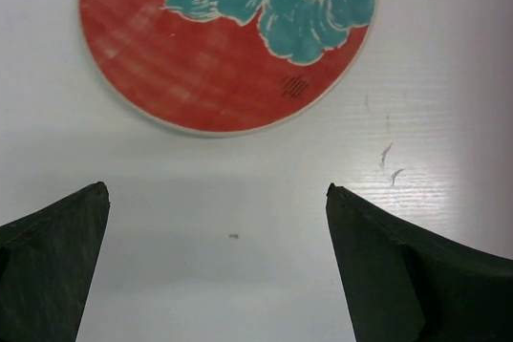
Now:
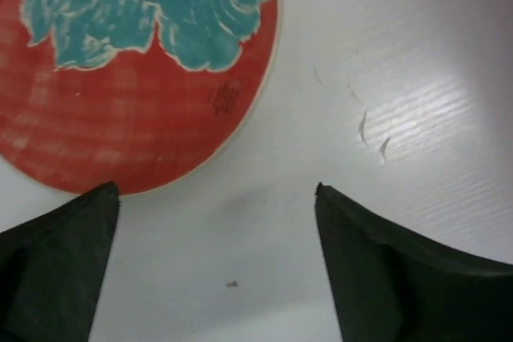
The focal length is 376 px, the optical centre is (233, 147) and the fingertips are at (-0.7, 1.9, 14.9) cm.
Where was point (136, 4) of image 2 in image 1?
out of view
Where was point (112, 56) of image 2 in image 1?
[213, 17]
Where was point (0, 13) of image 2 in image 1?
out of view
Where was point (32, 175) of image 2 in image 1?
[112, 82]
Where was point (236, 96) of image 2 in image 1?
[305, 89]
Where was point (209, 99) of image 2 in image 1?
[281, 82]
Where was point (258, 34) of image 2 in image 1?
[340, 50]
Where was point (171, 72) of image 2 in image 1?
[257, 49]
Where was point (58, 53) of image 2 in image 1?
out of view
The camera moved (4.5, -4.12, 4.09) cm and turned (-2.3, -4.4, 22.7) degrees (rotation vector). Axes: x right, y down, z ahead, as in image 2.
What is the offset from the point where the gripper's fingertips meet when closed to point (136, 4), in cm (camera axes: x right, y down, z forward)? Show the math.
In image 1: out of view, so can't triangulate
Depth by eye ≈ 23.4 cm
Right of the camera = (x - centre x) * depth / focal length = (136 - 233) * 23.4 / 376 = -6.0 cm
Down from the camera = (y - centre y) * depth / focal length = (4 - 147) * 23.4 / 376 = -8.9 cm
Offset = (right, down, depth) - fingertips = (-6.0, -8.9, 23.4) - (-0.7, 1.9, 14.9) = (-5.3, -10.8, 8.5) cm
Between the fingers? no
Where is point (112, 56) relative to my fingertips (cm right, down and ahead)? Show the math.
In image 1: (213, 17)
Lens distortion: small
With the camera's turn undone = (213, 17) rotated by (2.3, 4.4, -22.7) degrees = (189, 14)
Parallax in x = 189 - 112 = 77 px
Pixels from centre = 189 - 233 = -44 px
Depth = (focal length * move right - pixels from centre * move ahead) / parallax = (376 * 4.5 - (-44) * 4.09) / 77 = (1692 - (-179.96)) / 77 = 1871.96 / 77 = 24.3 cm
Right of the camera = (x - centre x) * depth / focal length = (112 - 233) * 24.3 / 376 = -7.8 cm
Down from the camera = (y - centre y) * depth / focal length = (56 - 147) * 24.3 / 376 = -5.9 cm
Offset = (right, down, depth) - fingertips = (-7.8, -5.9, 24.3) - (-0.7, 1.9, 14.9) = (-7.1, -7.8, 9.4) cm
Between the fingers? no
